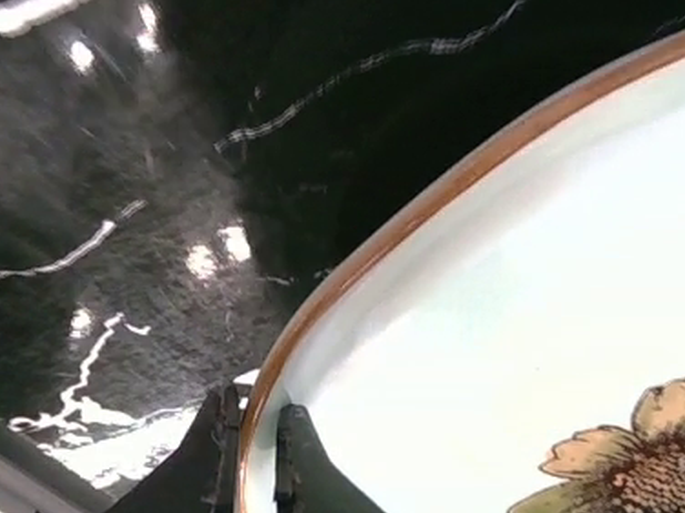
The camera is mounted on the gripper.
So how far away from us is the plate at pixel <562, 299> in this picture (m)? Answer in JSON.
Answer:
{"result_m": 0.157}
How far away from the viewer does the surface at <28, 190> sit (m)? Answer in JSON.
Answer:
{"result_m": 0.158}
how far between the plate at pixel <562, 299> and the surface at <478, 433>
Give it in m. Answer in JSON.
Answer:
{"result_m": 0.046}
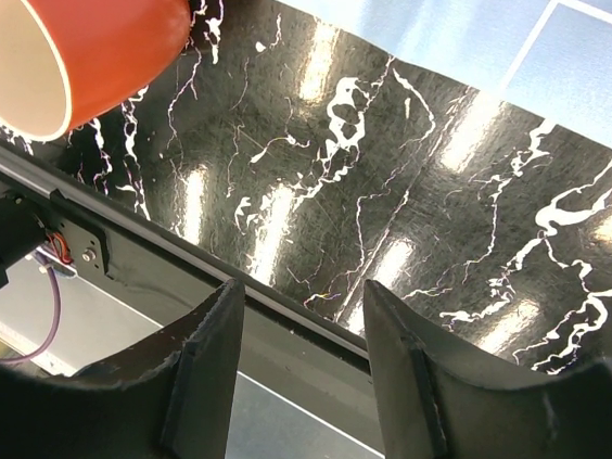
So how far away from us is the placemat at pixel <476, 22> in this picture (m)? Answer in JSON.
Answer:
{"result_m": 0.189}
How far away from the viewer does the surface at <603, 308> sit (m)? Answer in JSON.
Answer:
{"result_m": 0.247}
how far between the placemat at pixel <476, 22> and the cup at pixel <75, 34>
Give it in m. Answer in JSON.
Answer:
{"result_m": 0.173}
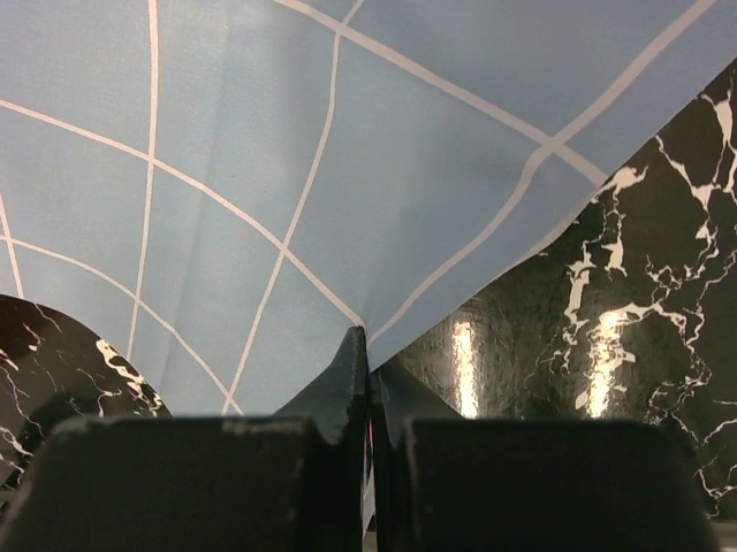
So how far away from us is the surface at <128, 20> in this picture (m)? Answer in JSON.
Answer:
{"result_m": 0.177}
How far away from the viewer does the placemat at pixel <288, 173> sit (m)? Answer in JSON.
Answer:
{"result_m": 0.203}
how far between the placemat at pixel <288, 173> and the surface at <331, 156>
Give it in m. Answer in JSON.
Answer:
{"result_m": 0.022}
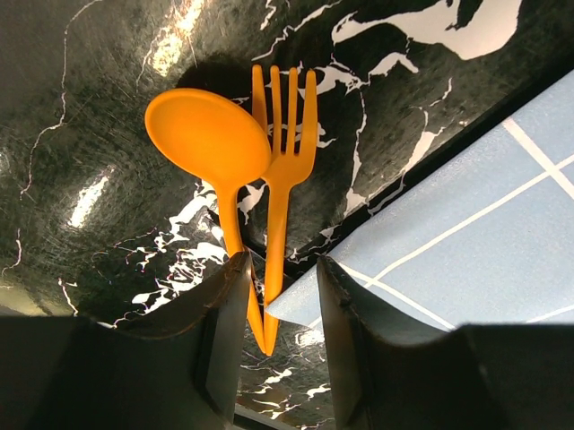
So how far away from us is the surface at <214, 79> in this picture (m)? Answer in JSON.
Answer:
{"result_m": 0.112}
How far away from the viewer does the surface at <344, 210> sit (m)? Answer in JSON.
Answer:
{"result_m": 0.142}
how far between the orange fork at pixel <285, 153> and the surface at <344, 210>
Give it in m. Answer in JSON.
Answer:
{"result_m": 0.036}
